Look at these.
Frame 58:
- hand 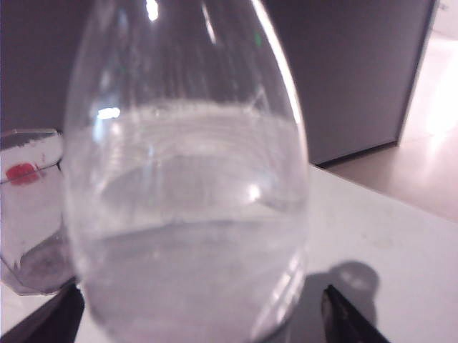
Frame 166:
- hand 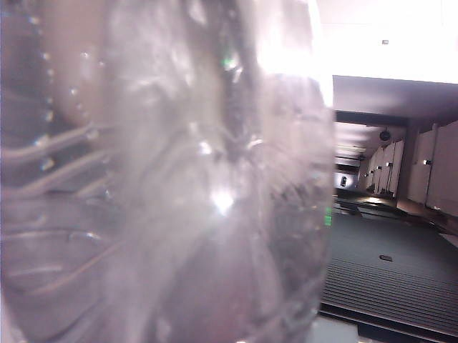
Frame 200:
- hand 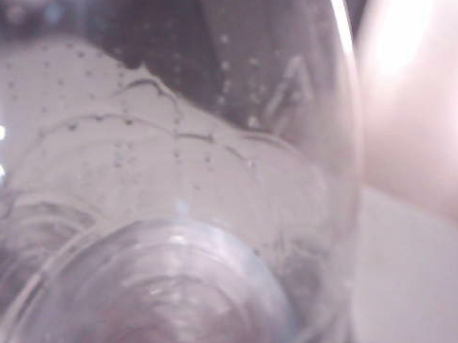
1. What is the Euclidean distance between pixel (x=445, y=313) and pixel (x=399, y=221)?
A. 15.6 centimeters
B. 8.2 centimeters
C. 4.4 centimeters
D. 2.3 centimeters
B.
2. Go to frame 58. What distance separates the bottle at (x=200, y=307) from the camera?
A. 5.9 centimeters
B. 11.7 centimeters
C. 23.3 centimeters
C.
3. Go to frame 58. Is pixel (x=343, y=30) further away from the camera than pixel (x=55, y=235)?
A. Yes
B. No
A.
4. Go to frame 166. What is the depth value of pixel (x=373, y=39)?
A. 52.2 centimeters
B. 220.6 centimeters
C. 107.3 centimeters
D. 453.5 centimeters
D.
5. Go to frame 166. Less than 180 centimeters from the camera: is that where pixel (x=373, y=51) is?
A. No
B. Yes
A.
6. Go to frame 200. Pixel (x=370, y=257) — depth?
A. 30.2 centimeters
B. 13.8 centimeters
A.
